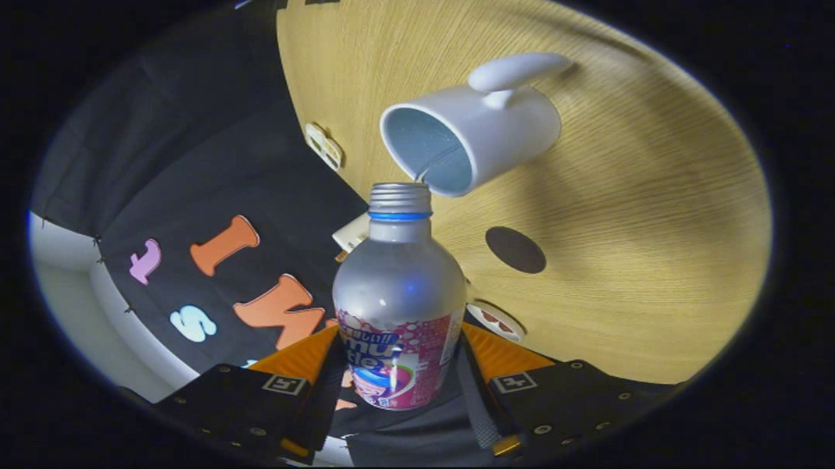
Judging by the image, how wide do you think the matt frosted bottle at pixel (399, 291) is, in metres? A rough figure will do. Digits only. 0.06
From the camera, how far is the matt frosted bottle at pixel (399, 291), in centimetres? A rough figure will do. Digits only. 9
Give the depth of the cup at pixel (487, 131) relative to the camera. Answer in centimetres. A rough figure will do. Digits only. 11
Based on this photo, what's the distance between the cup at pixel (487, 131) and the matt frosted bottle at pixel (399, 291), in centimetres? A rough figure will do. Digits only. 9
